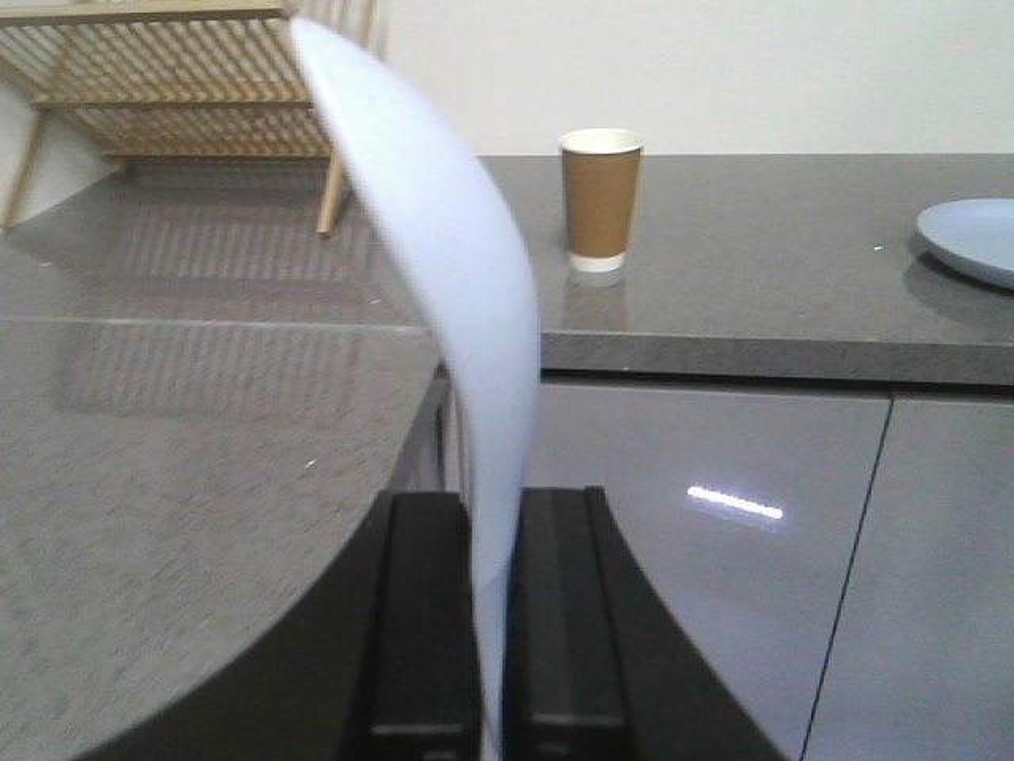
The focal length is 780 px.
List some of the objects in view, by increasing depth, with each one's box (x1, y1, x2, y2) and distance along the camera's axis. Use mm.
brown paper cup: [559, 128, 643, 273], 750 mm
light blue plate: [917, 198, 1014, 289], 836 mm
wooden dish rack: [0, 0, 375, 233], 976 mm

